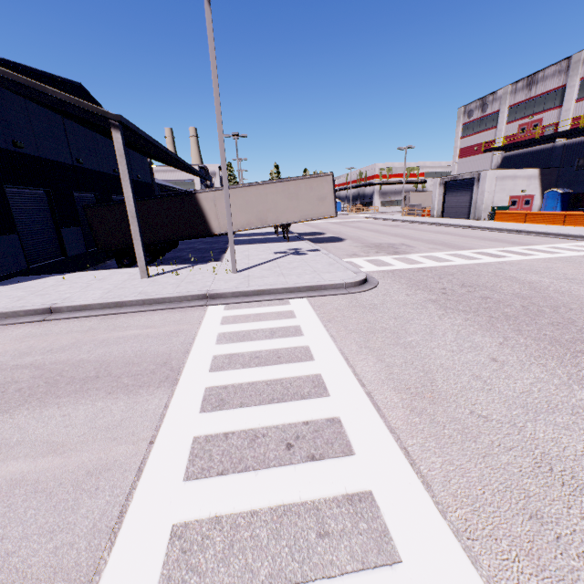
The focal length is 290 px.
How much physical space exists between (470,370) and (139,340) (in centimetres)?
647

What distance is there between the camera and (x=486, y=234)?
21.8 meters

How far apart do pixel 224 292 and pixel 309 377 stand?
4880 millimetres

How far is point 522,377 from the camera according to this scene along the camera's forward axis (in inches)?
179

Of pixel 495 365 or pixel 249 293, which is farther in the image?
pixel 249 293

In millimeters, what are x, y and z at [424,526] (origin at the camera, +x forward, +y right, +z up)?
(2535, 1153, -2032)

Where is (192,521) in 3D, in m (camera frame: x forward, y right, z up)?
(2.66, -0.91, -2.09)

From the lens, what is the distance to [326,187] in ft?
62.1

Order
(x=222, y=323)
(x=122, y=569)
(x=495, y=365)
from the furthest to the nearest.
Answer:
(x=222, y=323) > (x=495, y=365) > (x=122, y=569)

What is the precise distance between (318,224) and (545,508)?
39.2m

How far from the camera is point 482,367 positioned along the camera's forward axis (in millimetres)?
4848

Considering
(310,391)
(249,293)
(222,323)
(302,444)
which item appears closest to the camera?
(302,444)

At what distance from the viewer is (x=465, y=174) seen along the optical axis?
105ft

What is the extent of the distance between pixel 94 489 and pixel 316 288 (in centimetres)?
715

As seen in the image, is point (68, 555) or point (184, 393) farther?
point (184, 393)

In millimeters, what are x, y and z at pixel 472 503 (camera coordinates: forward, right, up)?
(2707, 1671, -1958)

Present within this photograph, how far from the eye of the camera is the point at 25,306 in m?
8.23

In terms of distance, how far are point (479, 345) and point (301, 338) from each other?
135 inches

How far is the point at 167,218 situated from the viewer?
18.1 m

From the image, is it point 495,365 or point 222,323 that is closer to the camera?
point 495,365

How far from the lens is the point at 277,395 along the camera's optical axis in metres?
4.36

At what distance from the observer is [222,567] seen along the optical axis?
231cm

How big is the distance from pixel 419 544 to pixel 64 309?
31.4 ft
